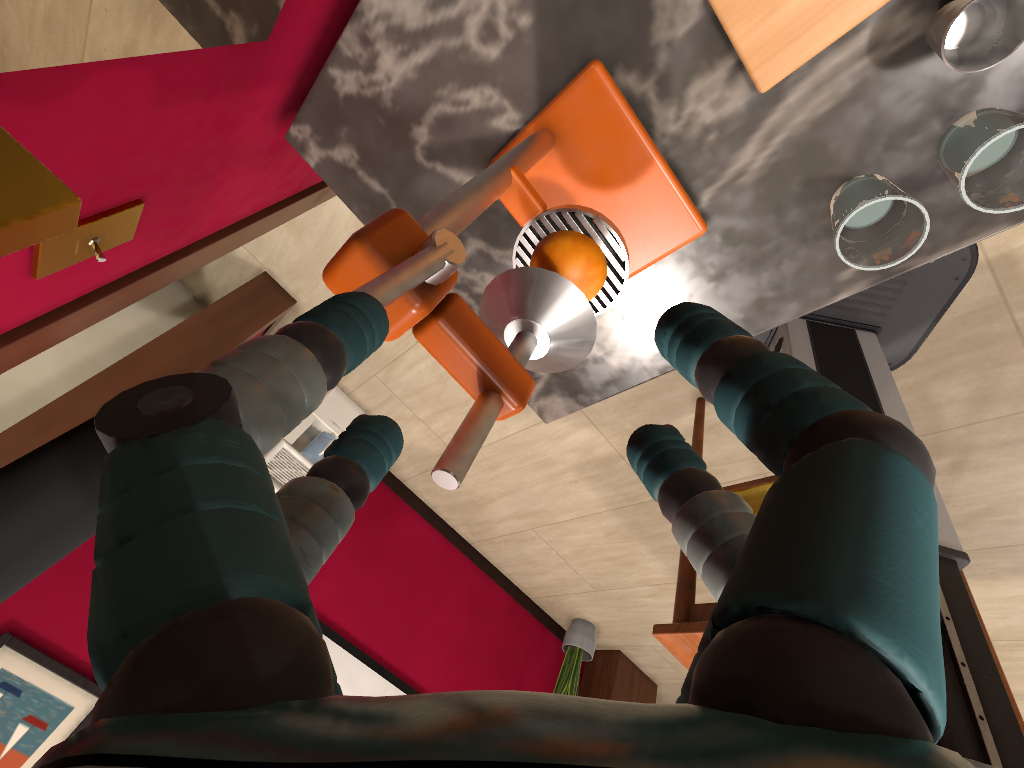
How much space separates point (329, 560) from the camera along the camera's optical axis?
7.979 ft

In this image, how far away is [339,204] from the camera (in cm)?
179.6

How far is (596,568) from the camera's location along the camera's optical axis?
273.7 centimetres

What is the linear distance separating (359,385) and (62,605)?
4.495 feet

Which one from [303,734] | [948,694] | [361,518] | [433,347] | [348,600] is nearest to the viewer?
[303,734]

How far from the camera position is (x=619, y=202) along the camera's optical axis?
551 mm

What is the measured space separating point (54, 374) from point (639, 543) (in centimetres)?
273.4

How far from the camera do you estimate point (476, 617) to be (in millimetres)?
2913

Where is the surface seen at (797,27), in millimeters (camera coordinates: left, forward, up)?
(-248, 412, 310)

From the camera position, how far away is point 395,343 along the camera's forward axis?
2.16 metres

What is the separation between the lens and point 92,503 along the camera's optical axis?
0.386 feet

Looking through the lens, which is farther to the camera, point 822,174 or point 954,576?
point 954,576

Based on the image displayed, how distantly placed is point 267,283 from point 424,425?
0.99 m

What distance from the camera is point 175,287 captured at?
2.40 m

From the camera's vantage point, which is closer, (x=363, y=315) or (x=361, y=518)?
(x=363, y=315)

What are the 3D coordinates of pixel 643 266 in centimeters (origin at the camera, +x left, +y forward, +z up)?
(-16.3, 58.8, 14.6)

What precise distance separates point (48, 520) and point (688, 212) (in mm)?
568

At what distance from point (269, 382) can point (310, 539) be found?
3.8 centimetres

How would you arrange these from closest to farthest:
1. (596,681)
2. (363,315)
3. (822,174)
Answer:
(363,315)
(822,174)
(596,681)

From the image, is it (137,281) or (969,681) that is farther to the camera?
(137,281)

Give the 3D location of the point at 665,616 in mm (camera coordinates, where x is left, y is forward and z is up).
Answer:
(-909, 2801, -1376)

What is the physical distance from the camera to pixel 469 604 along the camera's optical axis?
9.553 feet

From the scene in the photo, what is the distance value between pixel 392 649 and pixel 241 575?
9.406ft
